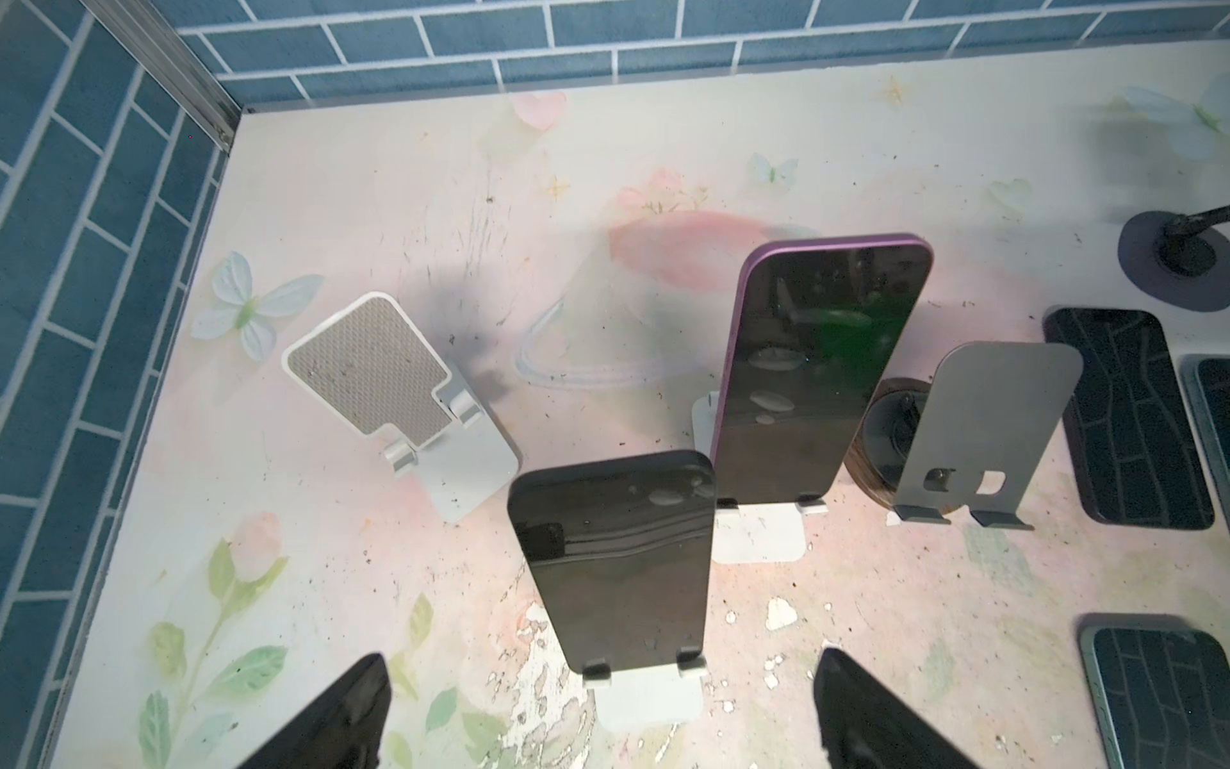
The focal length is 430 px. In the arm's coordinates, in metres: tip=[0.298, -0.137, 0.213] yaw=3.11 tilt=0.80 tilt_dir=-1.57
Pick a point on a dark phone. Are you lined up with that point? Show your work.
Dark phone: pixel (612, 524)
Going straight down, the gripper lands at: (608, 614)
Gap right in the picture ≈ 0.002 m
Gap up in the picture ≈ 0.031 m
Picture right, in the arm's axes = (cos(yaw), sin(yaw)) = (cos(3.11), sin(3.11)) = (-1.000, 0.032)
Picture up, in the arm's axes = (-sin(yaw), cos(yaw)) = (-0.032, -1.000)
Move = gap right × picture right + gap up × picture up = 0.002 × (-1.000, 0.032) + 0.031 × (-0.032, -1.000) = (-0.003, -0.031) m
New position = tip + move = (0.298, -0.137) + (-0.003, -0.031) = (0.295, -0.168) m
Distance to move = √((-0.003)² + (-0.031)²) = 0.031 m
Lined up (within 0.02 m)? 0.031 ≥ 0.02, so no
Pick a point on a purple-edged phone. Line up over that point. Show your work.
Purple-edged phone: pixel (826, 297)
Going straight down, the gripper lands at: (608, 614)
Gap right in the picture ≈ 0.088 m
Gap up in the picture ≈ 0.112 m
Picture right, in the arm's axes = (cos(yaw), sin(yaw)) = (cos(3.11), sin(3.11)) = (-1.000, 0.032)
Picture up, in the arm's axes = (-sin(yaw), cos(yaw)) = (-0.032, -1.000)
Move = gap right × picture right + gap up × picture up = 0.088 × (-1.000, 0.032) + 0.112 × (-0.032, -1.000) = (-0.092, -0.109) m
New position = tip + move = (0.298, -0.137) + (-0.092, -0.109) = (0.206, -0.246) m
Distance to move = √((-0.092)² + (-0.109)²) = 0.143 m
Lined up already (within 0.02 m)? 0.143 ≥ 0.02, so no
